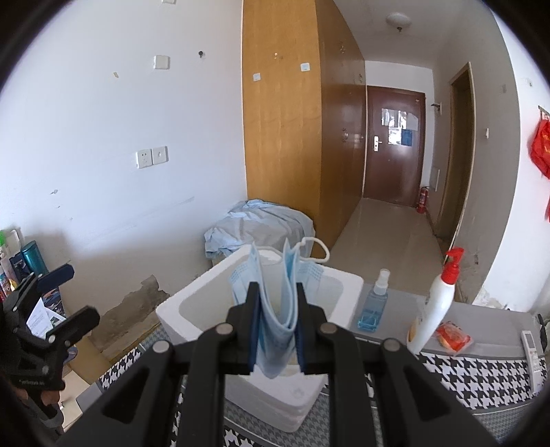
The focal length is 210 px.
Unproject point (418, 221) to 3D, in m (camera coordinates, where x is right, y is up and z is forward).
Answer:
(2.072, 0.175, 2.534)

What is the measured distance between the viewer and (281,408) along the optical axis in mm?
126

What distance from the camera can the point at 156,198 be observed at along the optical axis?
940mm

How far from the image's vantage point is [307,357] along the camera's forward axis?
6.3 centimetres

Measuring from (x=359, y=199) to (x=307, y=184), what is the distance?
2.260 metres

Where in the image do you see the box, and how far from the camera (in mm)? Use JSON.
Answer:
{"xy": [193, 309], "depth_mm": 213}

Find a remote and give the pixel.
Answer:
[531, 347]

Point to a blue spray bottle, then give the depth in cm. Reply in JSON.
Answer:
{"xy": [375, 303], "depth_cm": 30.6}

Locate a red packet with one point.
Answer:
(454, 339)

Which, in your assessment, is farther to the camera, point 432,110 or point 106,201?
point 432,110

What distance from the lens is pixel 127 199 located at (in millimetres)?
795

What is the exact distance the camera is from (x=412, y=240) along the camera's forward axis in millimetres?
2079

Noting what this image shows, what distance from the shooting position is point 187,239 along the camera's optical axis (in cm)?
118.2

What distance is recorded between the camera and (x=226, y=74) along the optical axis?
1062 millimetres

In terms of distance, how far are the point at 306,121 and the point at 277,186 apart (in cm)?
48.9

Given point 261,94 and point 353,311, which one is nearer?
point 353,311

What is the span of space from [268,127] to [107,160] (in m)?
1.005

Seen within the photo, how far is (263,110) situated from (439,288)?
1.398 metres

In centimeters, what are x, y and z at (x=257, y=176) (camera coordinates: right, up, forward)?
(-12.7, 41.4, 149.1)

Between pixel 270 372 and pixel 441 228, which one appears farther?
pixel 441 228

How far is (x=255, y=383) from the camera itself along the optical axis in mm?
125
